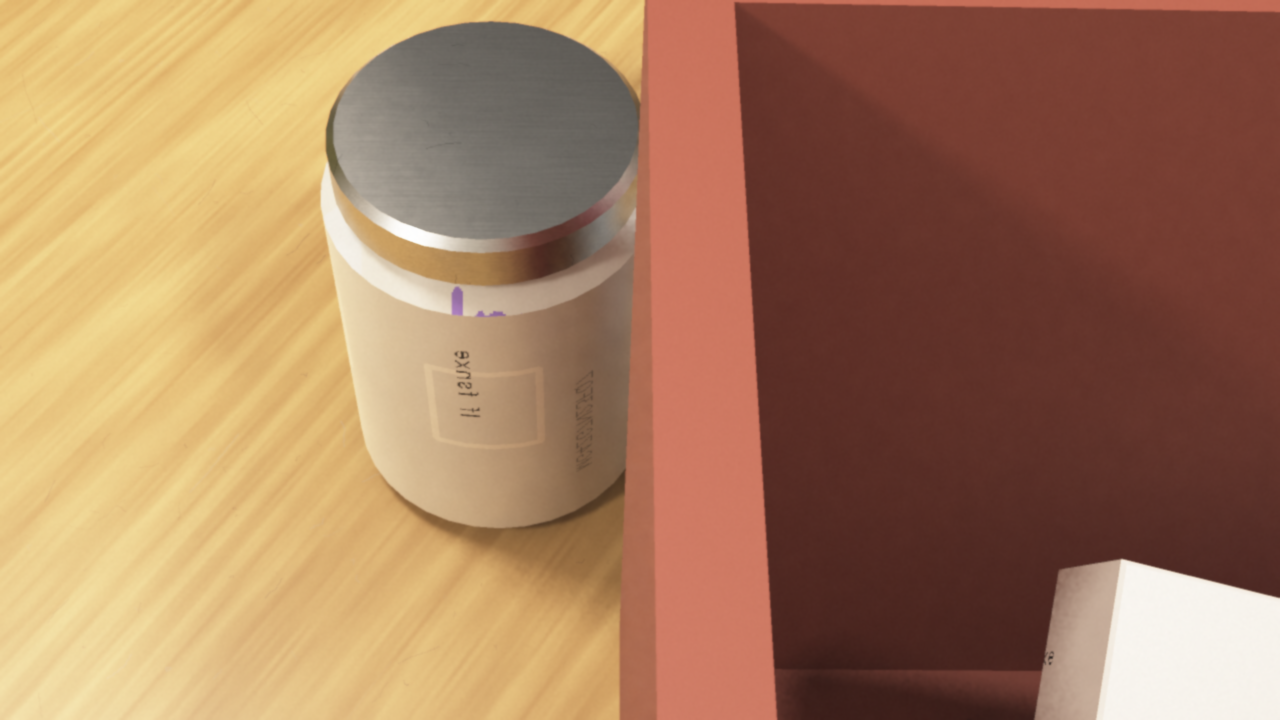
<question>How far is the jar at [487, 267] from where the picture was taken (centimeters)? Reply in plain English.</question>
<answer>About 36.0 cm from the camera.</answer>
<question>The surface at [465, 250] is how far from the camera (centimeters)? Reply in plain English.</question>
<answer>About 35.6 cm from the camera.</answer>
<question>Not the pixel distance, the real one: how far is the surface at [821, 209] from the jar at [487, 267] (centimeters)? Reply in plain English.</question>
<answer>I'd say 10.0 cm.</answer>
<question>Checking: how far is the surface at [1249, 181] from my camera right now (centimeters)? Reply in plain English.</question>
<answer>27.9 cm.</answer>
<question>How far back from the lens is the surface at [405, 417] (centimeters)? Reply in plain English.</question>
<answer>Depth: 41.0 cm.</answer>
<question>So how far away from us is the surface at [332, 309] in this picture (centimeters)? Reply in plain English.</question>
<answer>The surface at [332, 309] sits about 49.0 cm away.</answer>
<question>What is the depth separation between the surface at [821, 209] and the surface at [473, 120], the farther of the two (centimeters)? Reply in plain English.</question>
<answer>Just about 9.3 cm.</answer>
